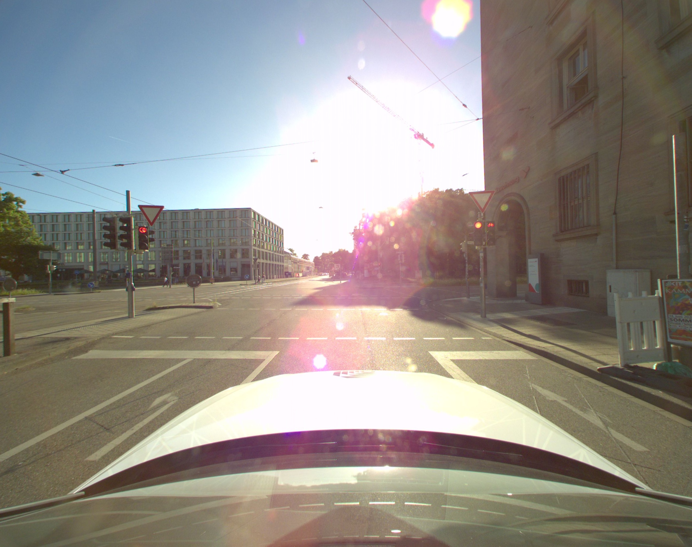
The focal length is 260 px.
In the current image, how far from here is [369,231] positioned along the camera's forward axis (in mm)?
56369

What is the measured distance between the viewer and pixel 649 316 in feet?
12.1

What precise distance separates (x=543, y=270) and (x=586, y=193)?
9.38ft

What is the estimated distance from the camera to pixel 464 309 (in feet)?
34.1

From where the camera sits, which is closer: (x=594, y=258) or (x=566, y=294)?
(x=594, y=258)

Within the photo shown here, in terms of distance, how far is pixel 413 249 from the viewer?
43.1 m

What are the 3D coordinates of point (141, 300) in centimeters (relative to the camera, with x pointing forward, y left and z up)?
(1671, 1350, -184)

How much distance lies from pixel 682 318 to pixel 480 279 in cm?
2282

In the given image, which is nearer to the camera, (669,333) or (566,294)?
(669,333)

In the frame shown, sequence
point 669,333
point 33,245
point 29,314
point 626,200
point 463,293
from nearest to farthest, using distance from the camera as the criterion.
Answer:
point 669,333 < point 626,200 < point 29,314 < point 463,293 < point 33,245

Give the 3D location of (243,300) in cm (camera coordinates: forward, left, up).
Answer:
(1523, 629, -164)

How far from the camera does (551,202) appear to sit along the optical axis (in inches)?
380

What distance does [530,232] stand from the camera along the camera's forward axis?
1084 cm

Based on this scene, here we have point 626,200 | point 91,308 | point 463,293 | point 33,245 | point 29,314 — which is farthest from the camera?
point 33,245

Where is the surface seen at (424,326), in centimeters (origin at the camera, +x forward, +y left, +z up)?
(759, -216, -159)

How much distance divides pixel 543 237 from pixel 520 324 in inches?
197

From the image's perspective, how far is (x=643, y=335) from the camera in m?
3.69

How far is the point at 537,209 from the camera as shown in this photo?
34.0ft

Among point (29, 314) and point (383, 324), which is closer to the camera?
point (383, 324)

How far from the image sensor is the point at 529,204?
1089cm

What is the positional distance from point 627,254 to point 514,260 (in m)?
6.79

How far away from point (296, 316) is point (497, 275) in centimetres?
1057

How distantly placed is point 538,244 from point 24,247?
200ft
